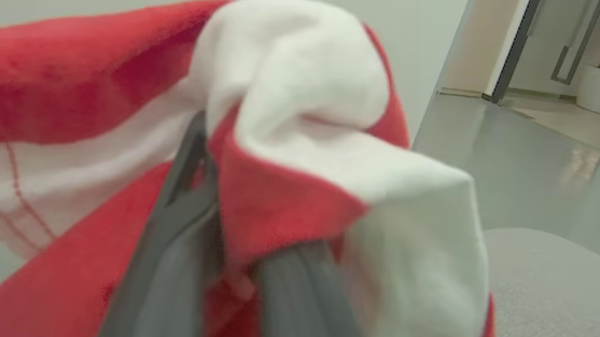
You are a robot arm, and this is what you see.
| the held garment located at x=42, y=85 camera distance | 97 millimeters. |
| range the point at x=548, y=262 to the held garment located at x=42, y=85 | 852 millimeters. |
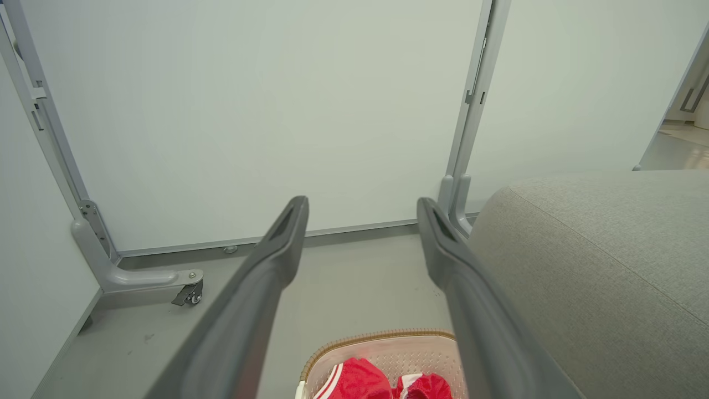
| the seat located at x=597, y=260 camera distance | 414 millimeters. |
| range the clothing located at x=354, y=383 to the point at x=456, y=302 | 440 millimeters. |
